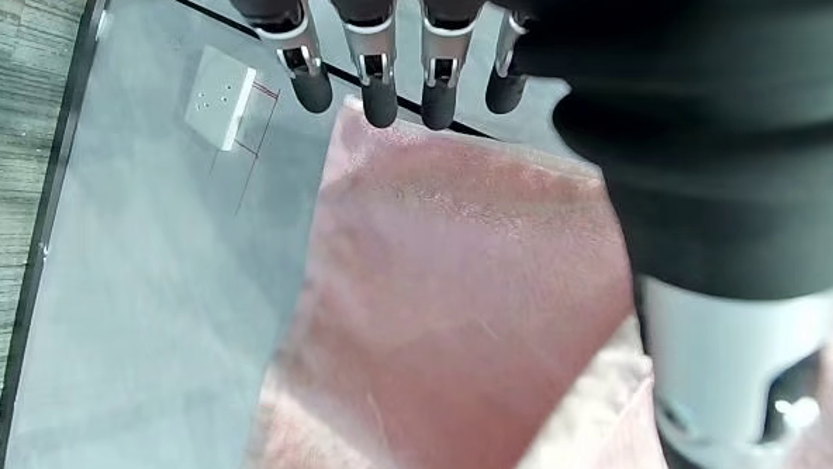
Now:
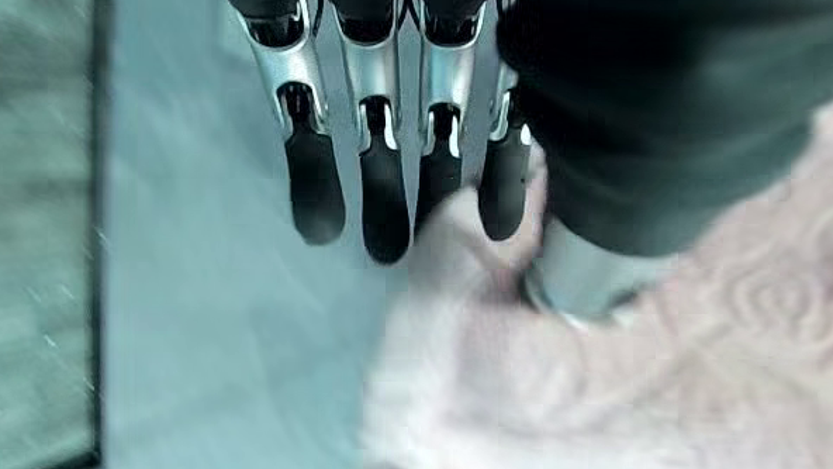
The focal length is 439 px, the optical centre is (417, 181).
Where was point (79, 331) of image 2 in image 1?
[1, 331]
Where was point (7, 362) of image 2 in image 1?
out of view
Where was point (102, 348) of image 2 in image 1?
[20, 354]
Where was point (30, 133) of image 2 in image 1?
out of view
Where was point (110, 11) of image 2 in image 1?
[92, 50]
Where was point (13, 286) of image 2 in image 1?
out of view
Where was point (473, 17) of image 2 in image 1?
on the gripper
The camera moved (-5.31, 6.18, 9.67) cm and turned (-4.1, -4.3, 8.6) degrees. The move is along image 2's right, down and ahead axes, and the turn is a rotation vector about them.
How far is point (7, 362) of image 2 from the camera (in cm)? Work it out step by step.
Same point in image 1: out of view, so can't triangulate
Depth: about 74.9 cm
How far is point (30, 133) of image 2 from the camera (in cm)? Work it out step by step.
Same point in image 1: out of view, so can't triangulate
Depth: about 64.8 cm
